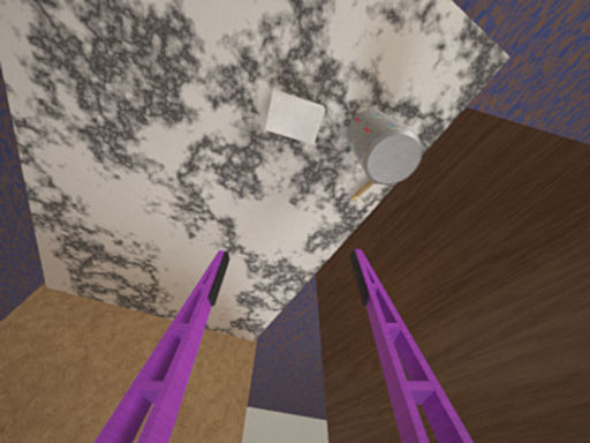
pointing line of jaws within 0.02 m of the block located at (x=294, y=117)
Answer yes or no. No
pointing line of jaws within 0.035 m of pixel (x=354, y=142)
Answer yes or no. No
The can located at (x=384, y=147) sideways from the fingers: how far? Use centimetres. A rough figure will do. Right 10 cm
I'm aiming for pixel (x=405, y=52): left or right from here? Right
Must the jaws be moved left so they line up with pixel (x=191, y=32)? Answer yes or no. Yes
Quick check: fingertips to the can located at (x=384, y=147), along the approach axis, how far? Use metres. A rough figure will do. 0.15 m
